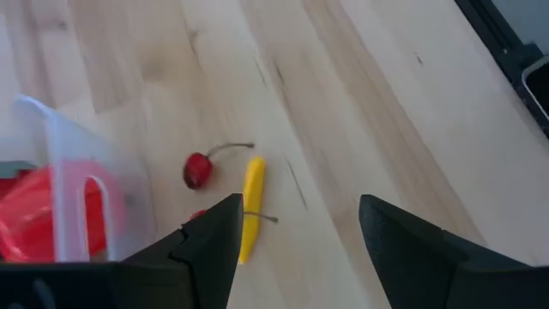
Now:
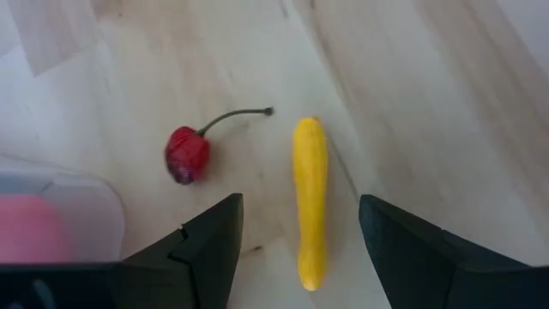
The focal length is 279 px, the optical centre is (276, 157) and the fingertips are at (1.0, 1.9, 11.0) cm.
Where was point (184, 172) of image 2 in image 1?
[194, 180]
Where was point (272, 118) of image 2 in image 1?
[252, 150]
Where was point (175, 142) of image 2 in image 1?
[191, 161]
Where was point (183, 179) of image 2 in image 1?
[193, 185]
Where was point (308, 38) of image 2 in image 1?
[279, 101]
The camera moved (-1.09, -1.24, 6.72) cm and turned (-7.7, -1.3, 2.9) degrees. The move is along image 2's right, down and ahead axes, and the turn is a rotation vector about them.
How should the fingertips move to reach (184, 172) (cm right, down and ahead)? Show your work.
Match in image 1: (194, 180)
Lens distortion: small
With the camera's turn undone = (194, 180) rotated by (7.7, 1.3, -2.9) degrees = (201, 146)
Parallax in y = 146 - 172 = -26 px
Pixels from centre = 146 - 157 = -11 px
Depth = (focal length · move down - pixels from centre · move ahead) / parallax = (279 · (-1.24) - (-11) · 6.72) / (-26) = (-345.96 - (-73.92)) / (-26) = -272.04 / (-26) = 10.5 cm
Right of the camera = (x - centre x) · depth / focal length = (184 - 276) · 10.5 / 279 = -3.5 cm
Down from the camera = (y - centre y) · depth / focal length = (172 - 157) · 10.5 / 279 = 0.6 cm
From the fingertips = (right, down, depth) - fingertips = (-3.5, 0.6, 10.5) - (1.0, 1.9, 11.0) = (-4.5, -1.3, -0.5) cm
Between the fingers? maybe
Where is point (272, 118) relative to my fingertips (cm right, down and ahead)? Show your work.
Match in image 1: (252, 150)
Lens distortion: small
With the camera's turn undone = (252, 150) rotated by (7.7, 1.3, -2.9) degrees = (257, 113)
Parallax in x = 257 - 272 = -15 px
Pixels from centre = 257 - 276 = -19 px
Depth = (focal length · move right - pixels from centre · move ahead) / parallax = (279 · (-1.09) - (-19) · 6.72) / (-15) = (-304.11 - (-127.68)) / (-15) = -176.43 / (-15) = 11.8 cm
Right of the camera = (x - centre x) · depth / focal length = (272 - 276) · 11.8 / 279 = -0.2 cm
Down from the camera = (y - centre y) · depth / focal length = (118 - 157) · 11.8 / 279 = -1.6 cm
From the fingertips = (right, down, depth) - fingertips = (-0.2, -1.6, 11.8) - (1.0, 1.9, 11.0) = (-1.2, -3.5, 0.8) cm
Between the fingers? no
